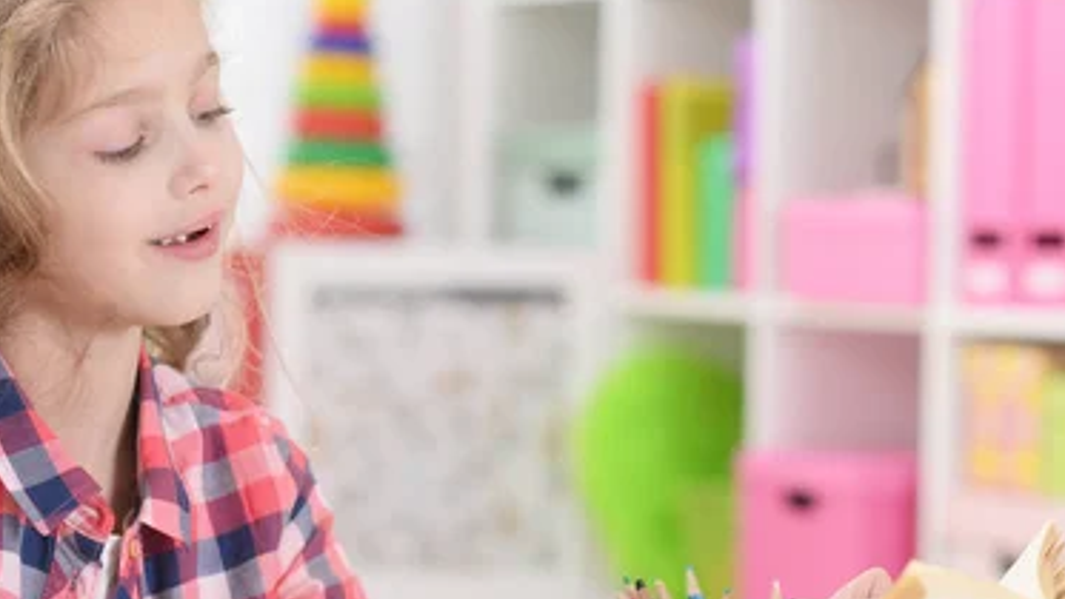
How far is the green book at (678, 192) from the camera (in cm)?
456.4
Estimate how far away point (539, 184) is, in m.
4.821
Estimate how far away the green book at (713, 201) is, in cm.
451.1
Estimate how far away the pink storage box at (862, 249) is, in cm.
421.3
